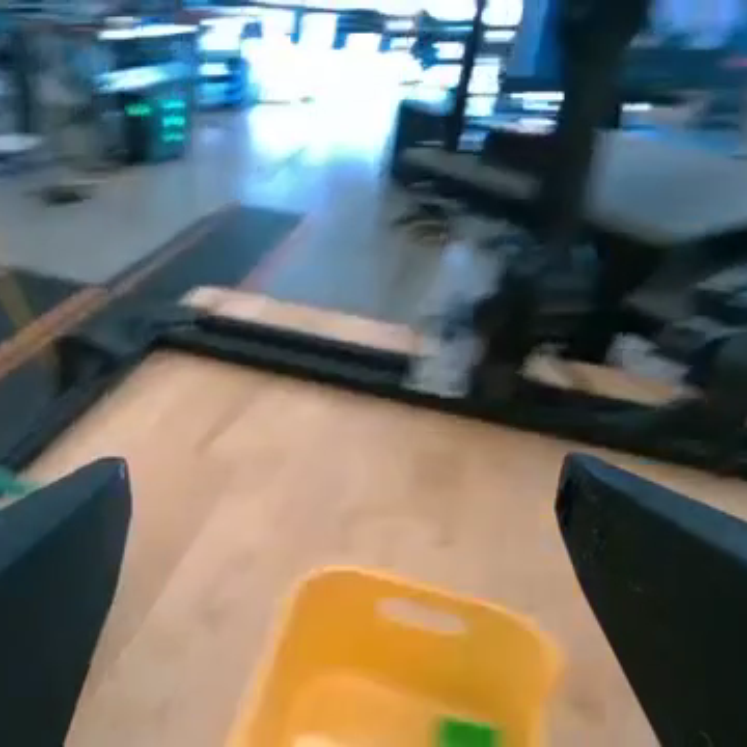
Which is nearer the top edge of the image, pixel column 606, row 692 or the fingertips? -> The fingertips.
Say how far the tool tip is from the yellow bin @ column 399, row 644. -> Roughly 31.2 cm.
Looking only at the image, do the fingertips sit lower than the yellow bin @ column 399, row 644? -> No.
